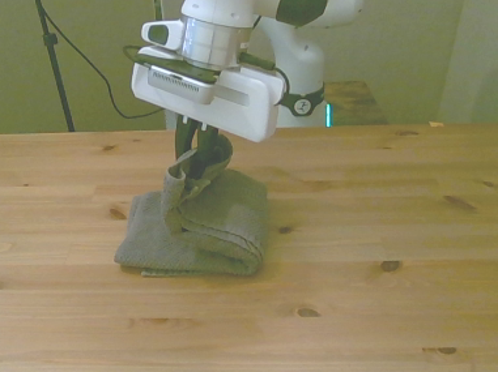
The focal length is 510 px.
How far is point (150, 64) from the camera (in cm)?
65.6
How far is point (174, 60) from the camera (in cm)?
62.8
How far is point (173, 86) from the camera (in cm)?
64.7
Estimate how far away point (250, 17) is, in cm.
59.2
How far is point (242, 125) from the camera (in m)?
0.616
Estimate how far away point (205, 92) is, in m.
0.627
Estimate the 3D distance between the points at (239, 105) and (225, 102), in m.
0.019
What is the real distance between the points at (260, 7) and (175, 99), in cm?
15.9
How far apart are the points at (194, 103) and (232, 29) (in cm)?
10.8
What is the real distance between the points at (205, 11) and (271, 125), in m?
0.154
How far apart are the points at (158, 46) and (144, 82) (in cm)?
5.7
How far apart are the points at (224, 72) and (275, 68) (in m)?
0.061
